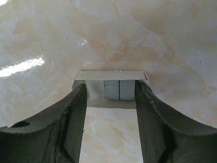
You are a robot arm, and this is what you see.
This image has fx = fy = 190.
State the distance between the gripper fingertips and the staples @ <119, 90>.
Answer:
0.007 meters
